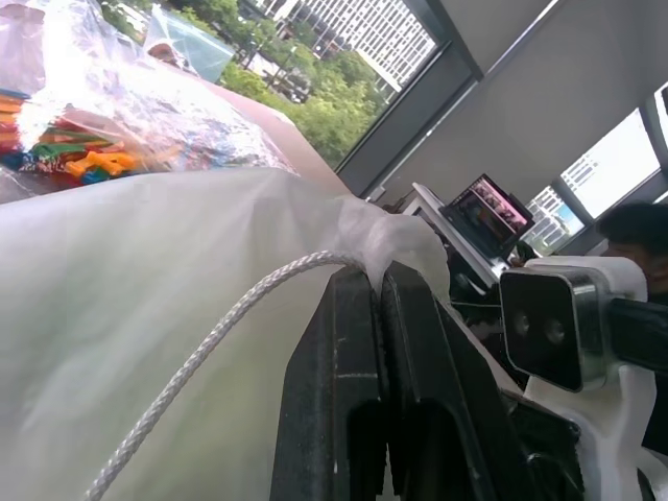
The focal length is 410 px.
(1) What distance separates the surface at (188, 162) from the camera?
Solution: 13.3 in
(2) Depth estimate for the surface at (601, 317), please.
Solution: 4.9 in
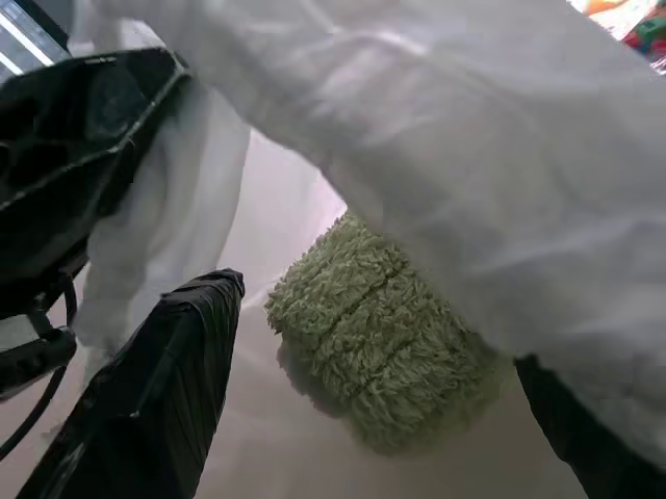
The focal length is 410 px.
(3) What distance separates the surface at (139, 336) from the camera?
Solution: 2.7 in
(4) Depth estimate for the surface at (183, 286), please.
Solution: 3.3 in
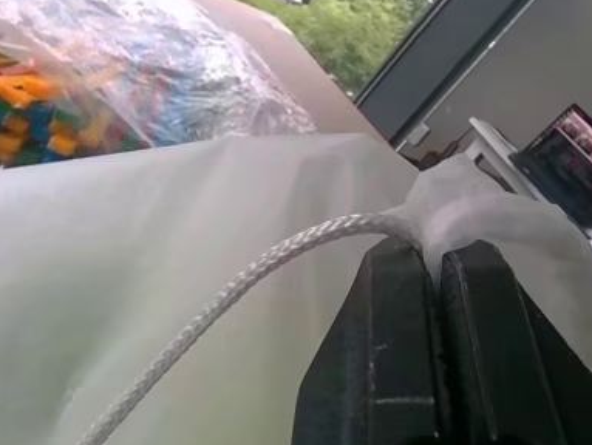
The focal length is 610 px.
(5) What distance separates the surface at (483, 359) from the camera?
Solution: 2.5 in
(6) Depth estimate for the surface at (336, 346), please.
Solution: 2.8 in
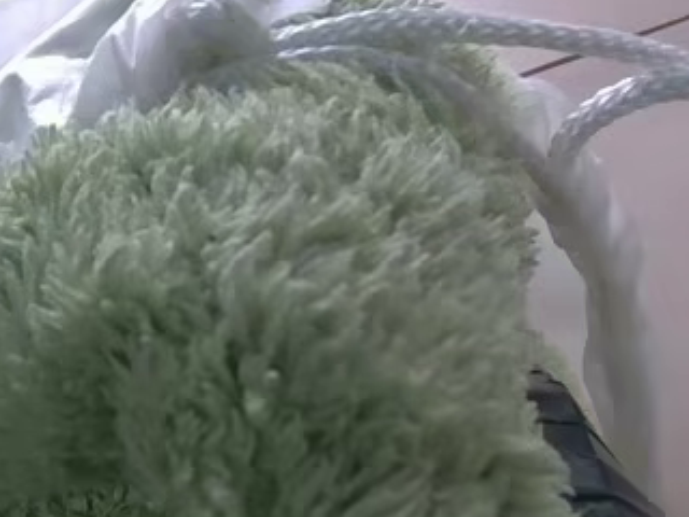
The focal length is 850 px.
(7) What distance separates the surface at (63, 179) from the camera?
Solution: 2.6 in
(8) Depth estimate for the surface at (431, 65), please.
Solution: 3.0 in
